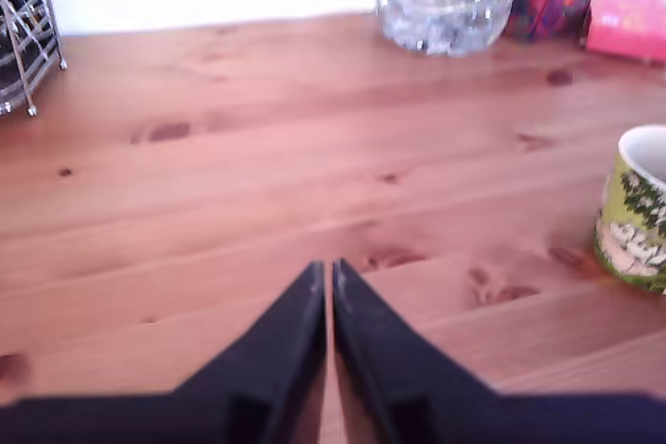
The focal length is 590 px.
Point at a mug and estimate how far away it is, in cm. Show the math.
Pixel: (657, 237)
Endpoints: (657, 125), (657, 290)
Apparent span = 290 - 125 = 165 px
Physical span ≈ 10.7 cm
Distance = focal length · physical span / apparent span = 590 · 10.7 / 165 = 38.3 cm
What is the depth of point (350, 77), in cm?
60.6
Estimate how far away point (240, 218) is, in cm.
42.2
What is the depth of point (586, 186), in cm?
47.2
